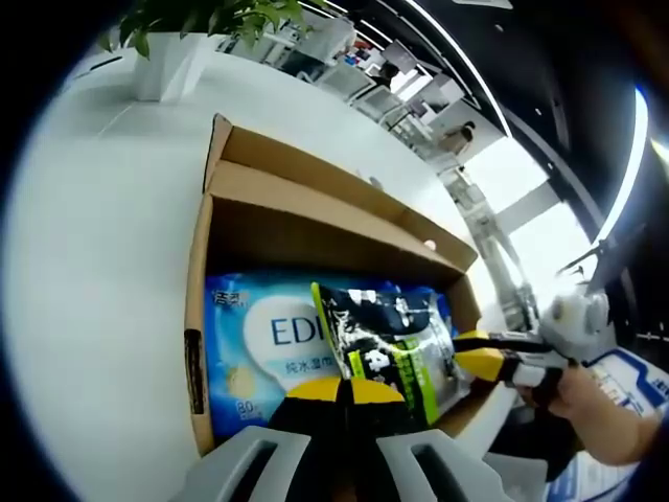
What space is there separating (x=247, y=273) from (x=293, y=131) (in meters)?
0.330

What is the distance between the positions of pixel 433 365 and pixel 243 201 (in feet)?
0.604

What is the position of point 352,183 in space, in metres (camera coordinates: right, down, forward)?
(0.010, -0.122, 0.289)

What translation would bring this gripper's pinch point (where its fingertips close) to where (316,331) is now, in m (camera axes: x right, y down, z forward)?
(-0.018, -0.010, 0.023)

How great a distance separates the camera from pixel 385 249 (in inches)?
6.74

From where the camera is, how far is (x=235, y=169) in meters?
0.164

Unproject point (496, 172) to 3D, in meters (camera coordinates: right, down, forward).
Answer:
(3.320, -2.196, 3.680)

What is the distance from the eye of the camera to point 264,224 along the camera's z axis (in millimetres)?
113

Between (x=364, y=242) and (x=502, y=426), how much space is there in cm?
62.7

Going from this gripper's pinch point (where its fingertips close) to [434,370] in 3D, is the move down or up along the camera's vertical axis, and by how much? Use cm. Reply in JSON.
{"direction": "down", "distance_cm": 3.4}

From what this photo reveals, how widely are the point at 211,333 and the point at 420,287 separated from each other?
8.21 inches

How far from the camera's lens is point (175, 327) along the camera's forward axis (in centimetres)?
11.9

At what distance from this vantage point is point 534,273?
311.3cm

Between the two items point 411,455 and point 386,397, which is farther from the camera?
point 386,397

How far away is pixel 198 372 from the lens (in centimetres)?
6.0

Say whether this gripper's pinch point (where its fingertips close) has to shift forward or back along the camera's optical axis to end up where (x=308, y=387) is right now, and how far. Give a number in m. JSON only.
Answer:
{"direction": "back", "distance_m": 0.035}

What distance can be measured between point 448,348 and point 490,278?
792 millimetres

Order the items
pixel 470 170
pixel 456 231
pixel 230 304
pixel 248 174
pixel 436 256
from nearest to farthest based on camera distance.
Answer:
pixel 230 304 < pixel 248 174 < pixel 436 256 < pixel 456 231 < pixel 470 170

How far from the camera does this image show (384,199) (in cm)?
32.8

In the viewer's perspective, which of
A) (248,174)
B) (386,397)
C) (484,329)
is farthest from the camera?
(484,329)

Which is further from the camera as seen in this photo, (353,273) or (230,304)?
(353,273)

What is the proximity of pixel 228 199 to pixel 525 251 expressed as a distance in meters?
4.819

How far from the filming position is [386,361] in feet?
0.452

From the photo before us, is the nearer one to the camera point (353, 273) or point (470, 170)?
point (353, 273)

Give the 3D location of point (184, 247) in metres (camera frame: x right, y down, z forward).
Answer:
(-0.134, -0.020, 0.147)

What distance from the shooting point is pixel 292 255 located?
146mm

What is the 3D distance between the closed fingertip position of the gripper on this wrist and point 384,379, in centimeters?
3.3
